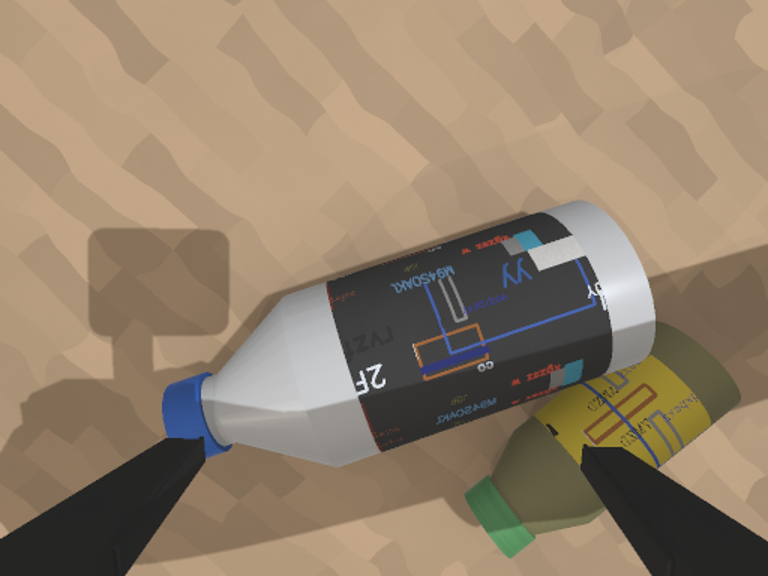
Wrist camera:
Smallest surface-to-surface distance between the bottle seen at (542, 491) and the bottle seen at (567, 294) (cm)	0.5
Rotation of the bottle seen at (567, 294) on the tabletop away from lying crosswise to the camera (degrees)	18
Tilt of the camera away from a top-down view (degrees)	8
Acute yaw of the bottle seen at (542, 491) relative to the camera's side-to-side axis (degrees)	39
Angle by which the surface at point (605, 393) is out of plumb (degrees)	28
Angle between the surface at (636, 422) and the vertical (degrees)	67
